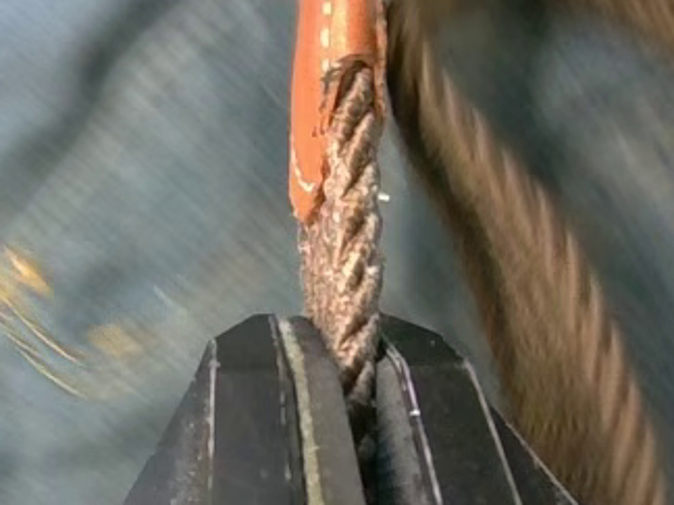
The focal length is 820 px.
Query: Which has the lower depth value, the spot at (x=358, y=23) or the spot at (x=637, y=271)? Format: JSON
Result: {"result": "spot at (x=358, y=23)"}
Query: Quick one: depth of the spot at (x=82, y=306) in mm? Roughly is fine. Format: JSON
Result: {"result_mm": 146}
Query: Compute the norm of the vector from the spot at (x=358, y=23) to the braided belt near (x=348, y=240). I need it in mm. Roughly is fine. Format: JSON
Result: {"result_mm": 23}
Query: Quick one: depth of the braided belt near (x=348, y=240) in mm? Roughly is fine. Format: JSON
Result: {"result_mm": 80}
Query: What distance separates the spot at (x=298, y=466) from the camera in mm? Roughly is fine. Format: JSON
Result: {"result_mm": 66}
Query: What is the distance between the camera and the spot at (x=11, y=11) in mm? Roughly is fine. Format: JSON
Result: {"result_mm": 164}
